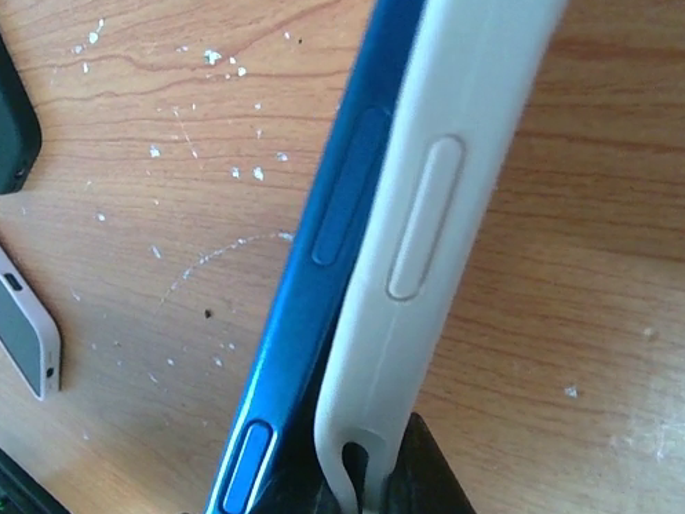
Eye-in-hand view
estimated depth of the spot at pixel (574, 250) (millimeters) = 121
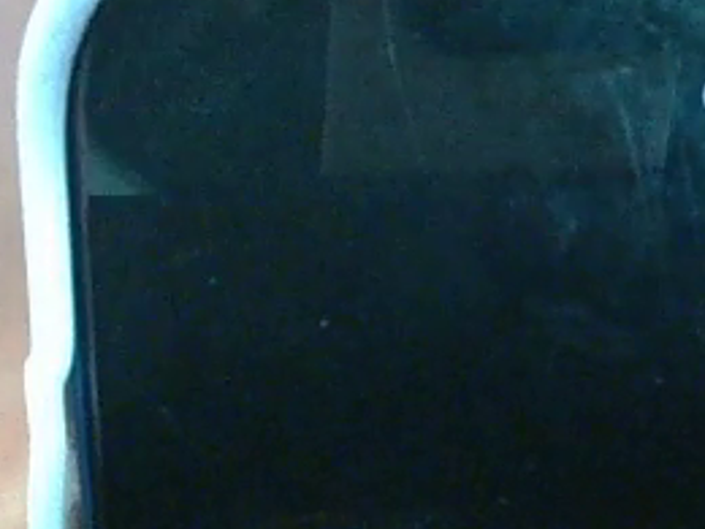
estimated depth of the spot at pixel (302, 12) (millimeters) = 67
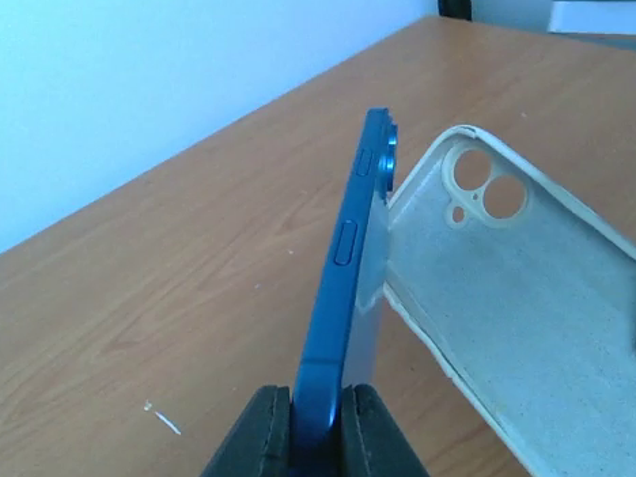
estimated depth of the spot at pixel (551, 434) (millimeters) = 175
